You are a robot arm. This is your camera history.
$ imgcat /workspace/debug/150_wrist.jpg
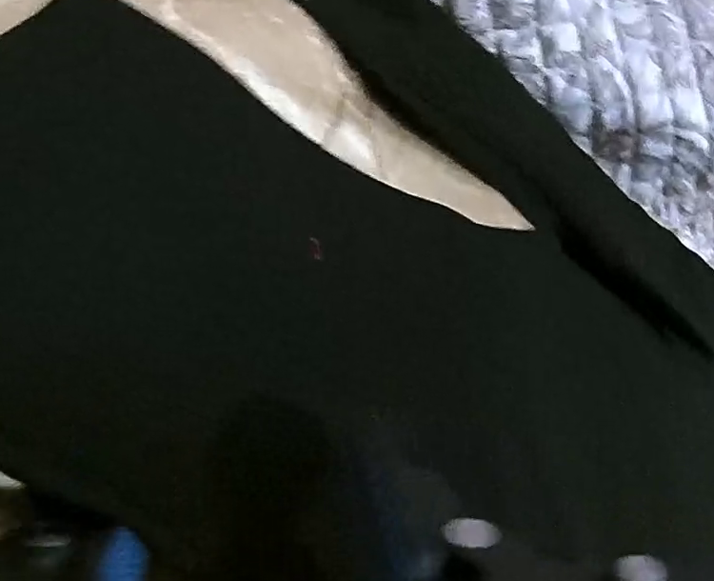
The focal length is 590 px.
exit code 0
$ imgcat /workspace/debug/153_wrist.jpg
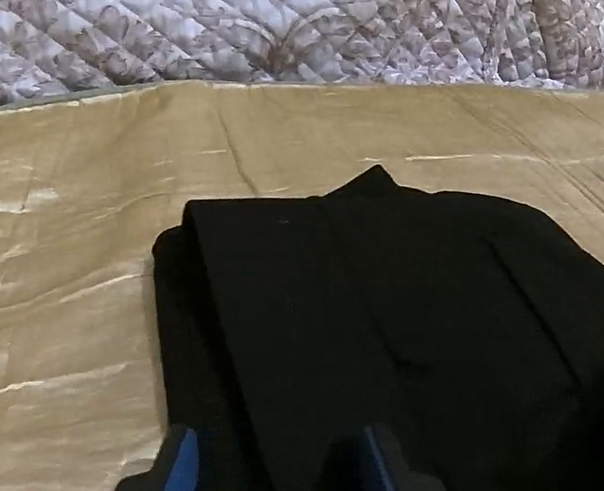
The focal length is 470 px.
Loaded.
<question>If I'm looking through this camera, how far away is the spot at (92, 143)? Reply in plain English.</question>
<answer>It's 0.323 m away.</answer>
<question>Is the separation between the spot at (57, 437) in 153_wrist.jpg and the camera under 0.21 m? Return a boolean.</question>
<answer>True</answer>
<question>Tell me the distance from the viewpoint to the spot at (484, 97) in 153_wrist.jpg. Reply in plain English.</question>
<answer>Looks like 0.462 m.</answer>
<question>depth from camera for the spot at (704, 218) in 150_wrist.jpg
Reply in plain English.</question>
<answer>It's 0.490 m away.</answer>
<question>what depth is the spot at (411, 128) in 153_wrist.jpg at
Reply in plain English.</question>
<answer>0.372 m, roughly.</answer>
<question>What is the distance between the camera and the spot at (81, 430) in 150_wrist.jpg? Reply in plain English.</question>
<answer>Roughly 0.095 m from the viewpoint.</answer>
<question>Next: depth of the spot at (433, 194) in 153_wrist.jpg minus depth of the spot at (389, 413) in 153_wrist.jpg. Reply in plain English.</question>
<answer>Just about 0.097 m.</answer>
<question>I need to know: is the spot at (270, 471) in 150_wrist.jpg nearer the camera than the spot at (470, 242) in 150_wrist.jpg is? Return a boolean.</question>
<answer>True</answer>
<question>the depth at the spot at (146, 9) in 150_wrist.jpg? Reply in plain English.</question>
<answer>Close to 0.177 m.</answer>
